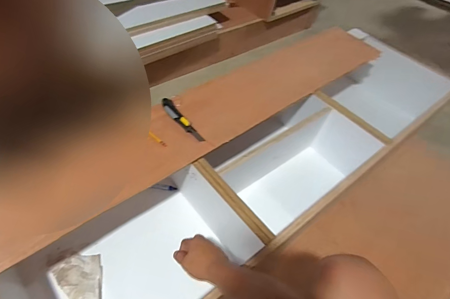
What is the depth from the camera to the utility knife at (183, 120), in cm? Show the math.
Edge pixels: (163, 98), (200, 141)
True size across the line of sight ≈ 16.5 cm
Size in pixels = sqrt((200 - 163)^2 + (141 - 98)^2) = 57 px
Focal length ≈ 290 px
Depth = focal length * true size / size in pixels = 290 * 16.5 / 57 = 83.9 cm
